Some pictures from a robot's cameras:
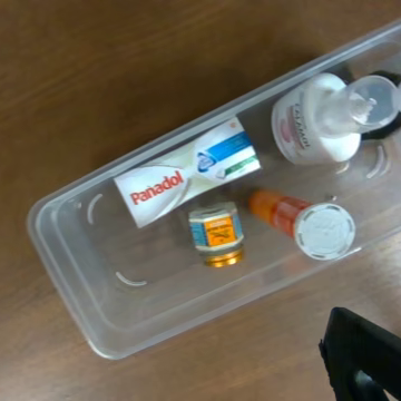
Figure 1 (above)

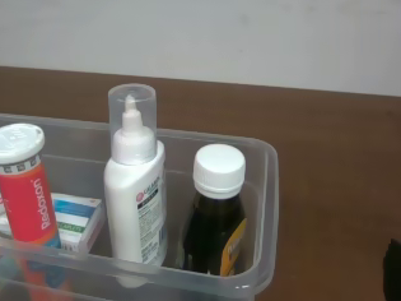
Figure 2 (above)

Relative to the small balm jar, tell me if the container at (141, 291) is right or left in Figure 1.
left

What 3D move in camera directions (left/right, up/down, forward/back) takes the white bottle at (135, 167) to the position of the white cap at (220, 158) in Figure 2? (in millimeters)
right: 51 mm, up: 8 mm, back: 20 mm

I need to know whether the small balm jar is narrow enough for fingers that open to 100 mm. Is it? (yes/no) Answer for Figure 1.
yes

